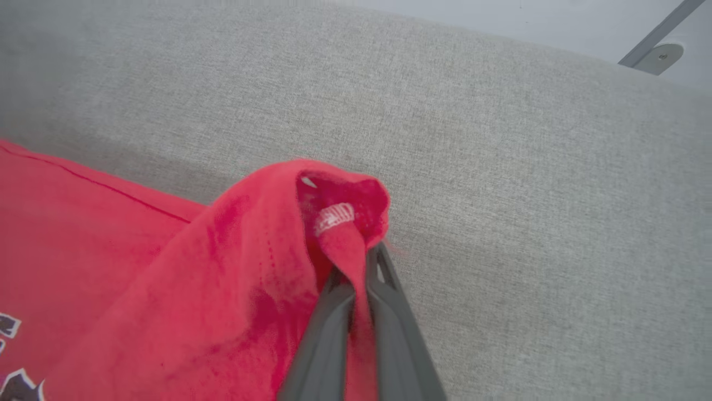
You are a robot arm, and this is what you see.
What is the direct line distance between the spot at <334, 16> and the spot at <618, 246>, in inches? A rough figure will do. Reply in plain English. The spot at <334, 16> and the spot at <618, 246> sit about 11 in from each other.
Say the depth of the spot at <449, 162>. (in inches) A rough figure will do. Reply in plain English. In this image, the depth of the spot at <449, 162> is roughly 7 in.
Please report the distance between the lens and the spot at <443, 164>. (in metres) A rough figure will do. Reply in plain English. From where the picture was taken, the spot at <443, 164> is about 0.18 m away.
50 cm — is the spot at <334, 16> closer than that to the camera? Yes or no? yes
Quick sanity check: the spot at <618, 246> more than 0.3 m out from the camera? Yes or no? no
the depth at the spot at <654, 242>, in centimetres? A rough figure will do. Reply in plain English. The spot at <654, 242> sits 17 cm from the camera.
